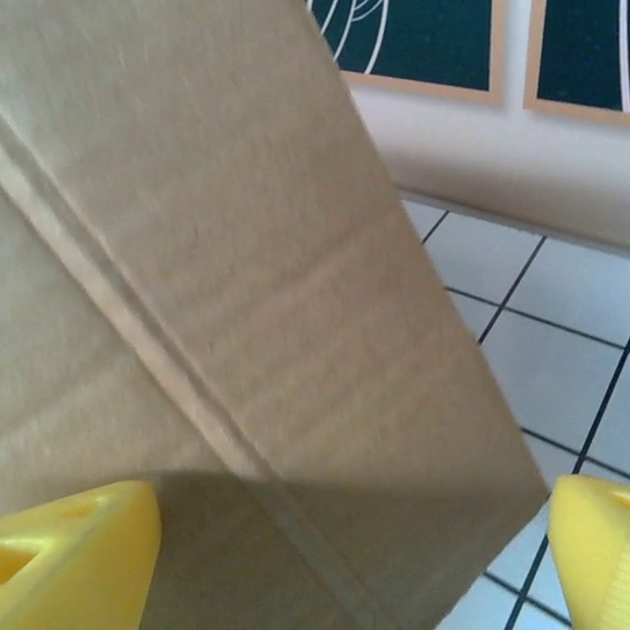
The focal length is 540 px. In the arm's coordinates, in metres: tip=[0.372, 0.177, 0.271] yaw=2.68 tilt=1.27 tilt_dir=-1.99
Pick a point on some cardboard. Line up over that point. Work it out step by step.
Cardboard: at (172, 282)
Going straight down, the gripper lands at: (365, 553)
Gap right in the image ≈ -0.023 m
Gap up in the image ≈ 0.022 m
Image right, in the arm's axes = (cos(yaw), sin(yaw)) = (cos(2.68), sin(2.68)) = (-0.895, 0.445)
Image up, in the arm's axes = (-sin(yaw), cos(yaw)) = (-0.445, -0.895)
Move = gap right × image right + gap up × image up = -0.023 × (-0.895, 0.445) + 0.022 × (-0.445, -0.895) = (0.011, -0.030) m
Goal = tip + move = (0.372, 0.177) + (0.011, -0.030) = (0.383, 0.147) m
Length of the move = √(0.011² + (-0.030)²) = 0.032 m
Lined up to begin with (within 0.02 m)? 0.032 ≥ 0.02, so no
